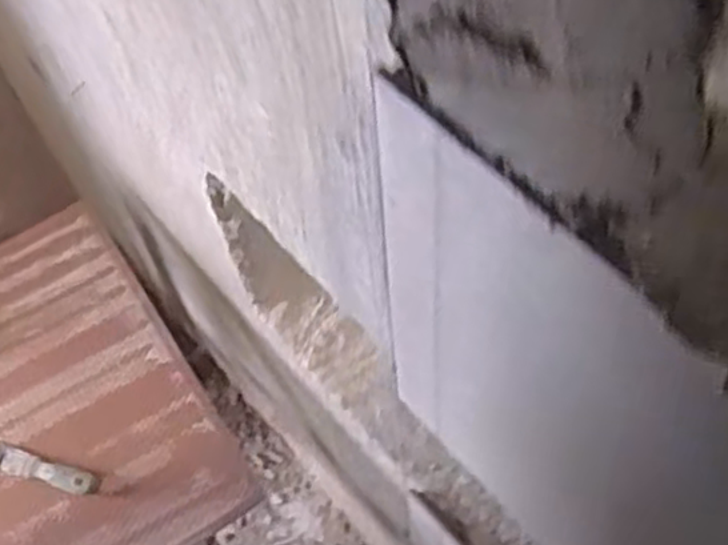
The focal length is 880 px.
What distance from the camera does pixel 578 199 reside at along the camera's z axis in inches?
15.01

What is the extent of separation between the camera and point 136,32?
0.871m

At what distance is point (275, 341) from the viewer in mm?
1316

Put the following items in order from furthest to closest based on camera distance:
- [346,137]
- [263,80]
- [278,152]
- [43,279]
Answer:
[43,279]
[278,152]
[263,80]
[346,137]

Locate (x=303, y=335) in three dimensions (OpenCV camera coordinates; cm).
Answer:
(-8.7, 9.0, 127.0)

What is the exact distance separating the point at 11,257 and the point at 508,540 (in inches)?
36.49

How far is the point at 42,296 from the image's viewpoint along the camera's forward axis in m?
1.422

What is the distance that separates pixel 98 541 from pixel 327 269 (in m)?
0.629

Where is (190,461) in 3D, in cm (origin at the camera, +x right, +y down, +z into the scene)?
(-24.7, 26.9, 125.8)

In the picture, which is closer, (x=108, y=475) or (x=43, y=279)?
(x=108, y=475)

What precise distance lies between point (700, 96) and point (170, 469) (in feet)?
3.574

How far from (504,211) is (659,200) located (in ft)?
0.313

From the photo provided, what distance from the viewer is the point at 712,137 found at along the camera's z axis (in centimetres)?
30.8

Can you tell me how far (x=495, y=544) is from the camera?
112.4 cm

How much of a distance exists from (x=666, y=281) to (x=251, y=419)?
1.969 metres

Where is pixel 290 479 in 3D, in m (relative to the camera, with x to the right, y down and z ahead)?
(-0.185, 0.517, 2.215)

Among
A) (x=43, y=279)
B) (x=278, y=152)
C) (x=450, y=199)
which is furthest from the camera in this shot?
(x=43, y=279)

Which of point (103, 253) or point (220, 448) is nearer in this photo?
point (220, 448)

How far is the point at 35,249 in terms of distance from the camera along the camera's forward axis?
4.894ft

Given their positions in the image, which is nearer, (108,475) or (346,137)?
(346,137)

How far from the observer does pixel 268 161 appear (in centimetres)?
76.7

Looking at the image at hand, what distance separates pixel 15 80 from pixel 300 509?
1199 mm

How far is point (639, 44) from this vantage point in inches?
12.16
